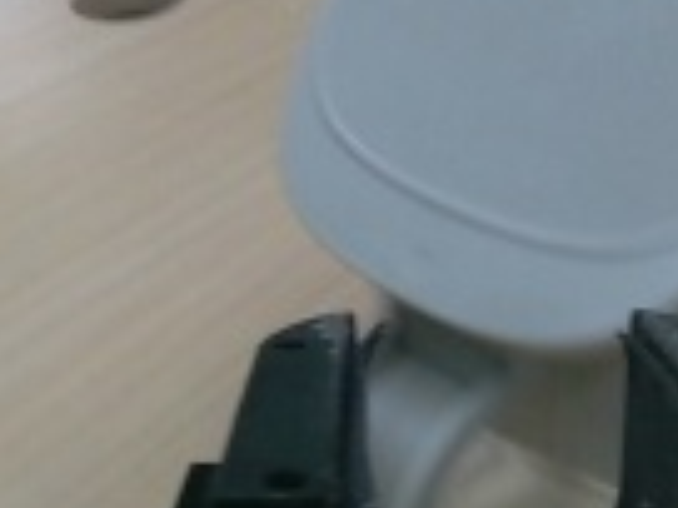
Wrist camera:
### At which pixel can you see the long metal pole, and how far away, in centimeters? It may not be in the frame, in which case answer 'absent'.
absent

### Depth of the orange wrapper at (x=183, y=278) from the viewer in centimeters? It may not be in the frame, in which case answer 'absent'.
absent

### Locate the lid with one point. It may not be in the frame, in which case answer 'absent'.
(x=625, y=12)

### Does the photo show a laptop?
No

